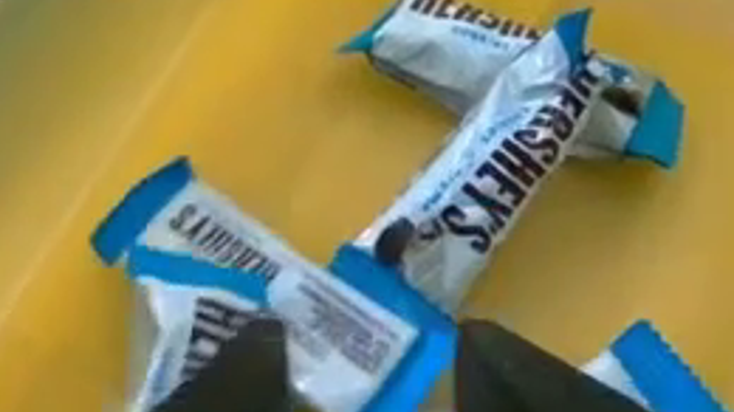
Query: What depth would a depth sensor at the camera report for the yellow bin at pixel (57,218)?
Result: From where the picture was taken, the yellow bin at pixel (57,218) is about 23.5 centimetres away.
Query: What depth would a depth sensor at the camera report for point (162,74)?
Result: From where the picture was taken, point (162,74) is about 25.6 centimetres away.
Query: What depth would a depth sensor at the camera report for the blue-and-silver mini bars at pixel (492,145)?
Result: From where the picture was taken, the blue-and-silver mini bars at pixel (492,145) is about 21.8 centimetres away.
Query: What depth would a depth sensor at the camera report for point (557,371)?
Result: From where the picture was taken, point (557,371) is about 9.2 centimetres away.
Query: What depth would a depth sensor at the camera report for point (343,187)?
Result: From where the picture was taken, point (343,187) is about 24.2 centimetres away.
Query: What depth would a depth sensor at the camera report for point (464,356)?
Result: From where the picture was taken, point (464,356) is about 10.2 centimetres away.
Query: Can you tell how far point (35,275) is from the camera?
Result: Point (35,275) has a depth from the camera of 22.9 centimetres.
